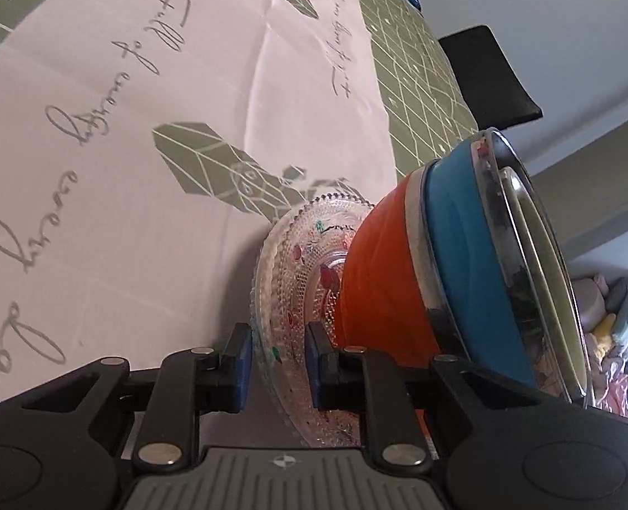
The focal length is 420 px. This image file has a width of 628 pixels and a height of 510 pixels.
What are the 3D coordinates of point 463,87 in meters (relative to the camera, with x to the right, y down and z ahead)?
(0.330, -0.358, 0.809)

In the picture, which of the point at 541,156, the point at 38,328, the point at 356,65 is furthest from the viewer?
the point at 541,156

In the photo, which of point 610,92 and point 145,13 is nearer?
point 145,13

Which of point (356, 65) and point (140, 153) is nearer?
point (140, 153)

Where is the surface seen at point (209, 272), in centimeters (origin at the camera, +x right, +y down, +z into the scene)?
(-4.6, 0.8, 17.9)

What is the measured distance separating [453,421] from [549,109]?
1591 mm

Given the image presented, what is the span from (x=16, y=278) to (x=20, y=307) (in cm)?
1.1

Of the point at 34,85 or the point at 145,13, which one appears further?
the point at 145,13

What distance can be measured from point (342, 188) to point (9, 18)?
0.236 meters

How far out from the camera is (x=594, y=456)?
0.174 feet

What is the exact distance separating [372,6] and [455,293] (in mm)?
648

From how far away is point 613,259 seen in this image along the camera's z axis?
223.0 cm

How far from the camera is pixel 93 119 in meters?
0.162

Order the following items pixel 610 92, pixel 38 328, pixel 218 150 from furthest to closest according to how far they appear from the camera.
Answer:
pixel 610 92 → pixel 218 150 → pixel 38 328

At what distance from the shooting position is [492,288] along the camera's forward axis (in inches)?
5.01

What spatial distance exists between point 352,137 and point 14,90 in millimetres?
256

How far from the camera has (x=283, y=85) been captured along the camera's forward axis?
28.8 centimetres

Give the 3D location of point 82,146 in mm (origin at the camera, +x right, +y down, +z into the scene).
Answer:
(-99, -46, 154)

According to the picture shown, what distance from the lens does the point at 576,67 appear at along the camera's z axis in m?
1.130

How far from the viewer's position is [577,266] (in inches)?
90.74

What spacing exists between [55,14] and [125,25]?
0.149 ft

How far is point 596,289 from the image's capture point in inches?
90.36

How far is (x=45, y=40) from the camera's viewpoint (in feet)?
0.507
